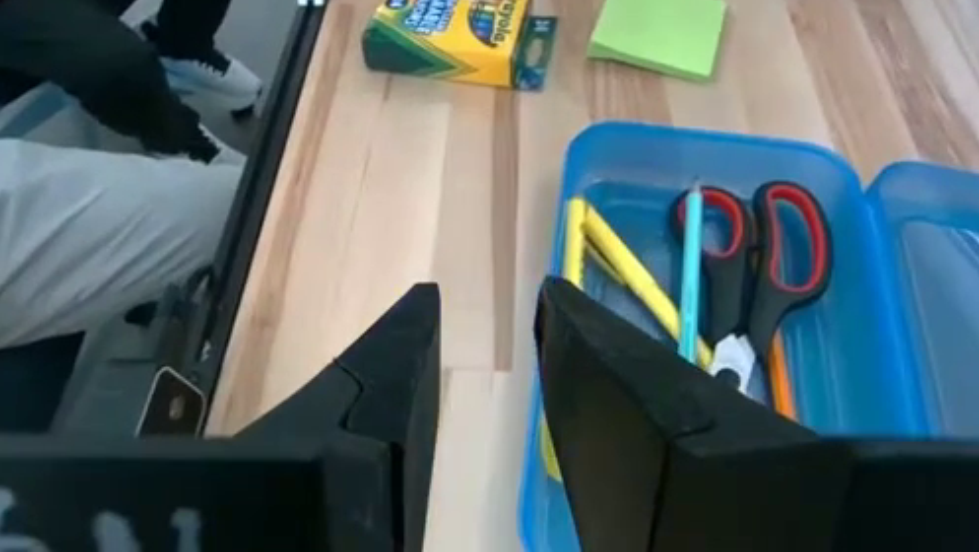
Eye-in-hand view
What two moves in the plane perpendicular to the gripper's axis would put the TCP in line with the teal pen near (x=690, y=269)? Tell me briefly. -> Shift 4.5 in right and 3.2 in down.
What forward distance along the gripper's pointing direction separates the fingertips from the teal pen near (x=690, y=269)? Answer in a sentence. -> Projected onto the approach axis, the distance from the fingertips to the teal pen near (x=690, y=269) comes to 7.1 in.
